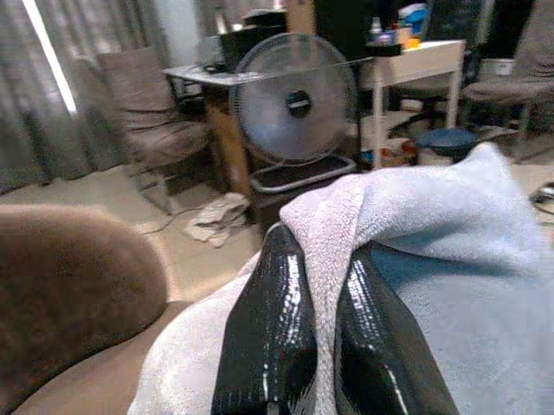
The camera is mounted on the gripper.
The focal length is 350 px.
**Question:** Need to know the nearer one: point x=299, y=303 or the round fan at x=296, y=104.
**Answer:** Point x=299, y=303.

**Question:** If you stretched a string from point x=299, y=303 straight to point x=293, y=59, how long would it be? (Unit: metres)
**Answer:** Approximately 1.203 m.

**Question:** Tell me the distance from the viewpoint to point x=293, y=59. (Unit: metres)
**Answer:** Approximately 1.155 m.

